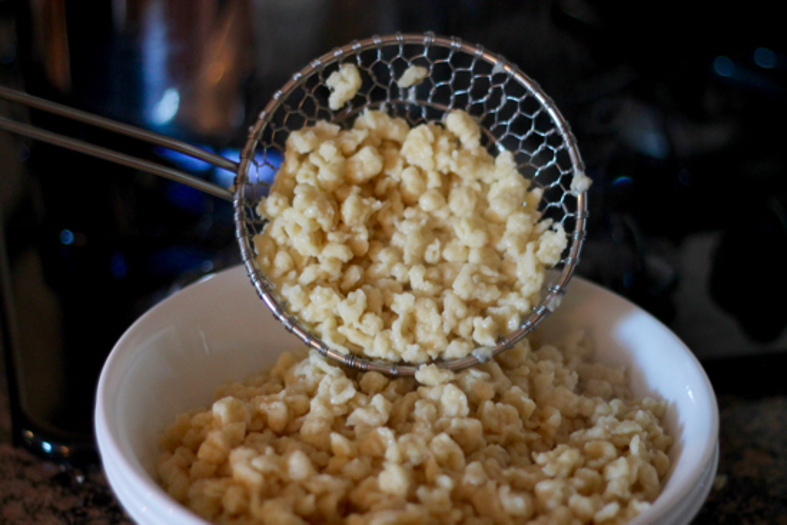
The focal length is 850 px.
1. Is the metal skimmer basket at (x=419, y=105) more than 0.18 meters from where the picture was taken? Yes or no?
yes
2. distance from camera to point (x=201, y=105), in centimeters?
35.3 centimeters
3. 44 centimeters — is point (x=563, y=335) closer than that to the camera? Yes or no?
yes
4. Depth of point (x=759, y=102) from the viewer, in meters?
0.337 meters
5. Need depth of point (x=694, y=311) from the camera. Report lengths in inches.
14.6 inches
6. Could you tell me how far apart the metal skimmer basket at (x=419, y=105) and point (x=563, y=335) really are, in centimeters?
10.3 centimeters
